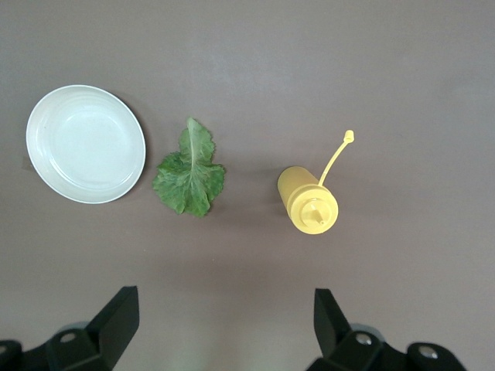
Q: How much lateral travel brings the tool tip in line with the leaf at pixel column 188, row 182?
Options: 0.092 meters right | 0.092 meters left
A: 0.092 meters left
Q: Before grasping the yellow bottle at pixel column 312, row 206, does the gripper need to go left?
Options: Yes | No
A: No
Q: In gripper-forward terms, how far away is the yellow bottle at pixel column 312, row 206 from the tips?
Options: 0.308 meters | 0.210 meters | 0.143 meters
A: 0.210 meters
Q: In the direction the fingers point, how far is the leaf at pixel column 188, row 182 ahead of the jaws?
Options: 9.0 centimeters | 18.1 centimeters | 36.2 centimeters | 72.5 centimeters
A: 36.2 centimeters
